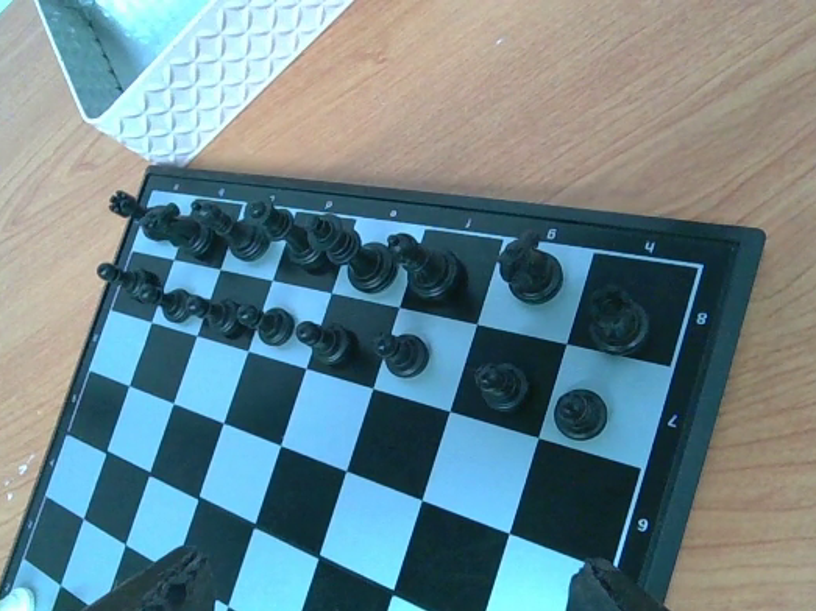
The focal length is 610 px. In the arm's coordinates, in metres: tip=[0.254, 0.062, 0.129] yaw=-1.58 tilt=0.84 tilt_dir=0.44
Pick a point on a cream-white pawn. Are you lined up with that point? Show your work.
Cream-white pawn: at (16, 608)
Going straight down, the gripper lands at: (551, 553)
Gap right in the image ≈ -0.245 m
Gap up in the image ≈ -0.027 m
Image right, in the arm's axes = (cos(yaw), sin(yaw)) = (cos(-1.58), sin(-1.58)) = (-0.009, -1.000)
Image up, in the arm's axes = (-sin(yaw), cos(yaw)) = (1.000, -0.009)
Move = gap right × image right + gap up × image up = -0.245 × (-0.009, -1.000) + (-0.027) × (1.000, -0.009) = (-0.025, 0.245) m
New position = tip + move = (0.254, 0.062) + (-0.025, 0.245) = (0.229, 0.307) m
Distance to move = √((-0.025)² + 0.245²) = 0.246 m
Lined up (within 0.02 m)? 0.246 ≥ 0.02, so no
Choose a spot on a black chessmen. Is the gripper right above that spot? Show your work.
Black chessmen: at (532, 273)
Going straight down, the gripper lands at: (551, 553)
Gap right in the image ≈ 0.004 m
Gap up in the image ≈ 0.084 m
Image right, in the arm's axes = (cos(yaw), sin(yaw)) = (cos(-1.58), sin(-1.58)) = (-0.009, -1.000)
Image up, in the arm's axes = (-sin(yaw), cos(yaw)) = (1.000, -0.009)
Move = gap right × image right + gap up × image up = 0.004 × (-0.009, -1.000) + 0.084 × (1.000, -0.009) = (0.084, -0.005) m
New position = tip + move = (0.254, 0.062) + (0.084, -0.005) = (0.338, 0.057) m
Distance to move = √(0.084² + (-0.005)²) = 0.084 m
Lined up (within 0.02 m)? 0.084 ≥ 0.02, so no
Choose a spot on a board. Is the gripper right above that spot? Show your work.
Board: at (393, 529)
Going straight down, the gripper lands at: (551, 553)
Gap right in the image ≈ -0.053 m
Gap up in the image ≈ 0.008 m
Image right, in the arm's axes = (cos(yaw), sin(yaw)) = (cos(-1.58), sin(-1.58)) = (-0.009, -1.000)
Image up, in the arm's axes = (-sin(yaw), cos(yaw)) = (1.000, -0.009)
Move = gap right × image right + gap up × image up = -0.053 × (-0.009, -1.000) + 0.008 × (1.000, -0.009) = (0.008, 0.053) m
New position = tip + move = (0.254, 0.062) + (0.008, 0.053) = (0.262, 0.115) m
Distance to move = √(0.008² + 0.053²) = 0.054 m
Lined up (within 0.02 m)? 0.054 ≥ 0.02, so no
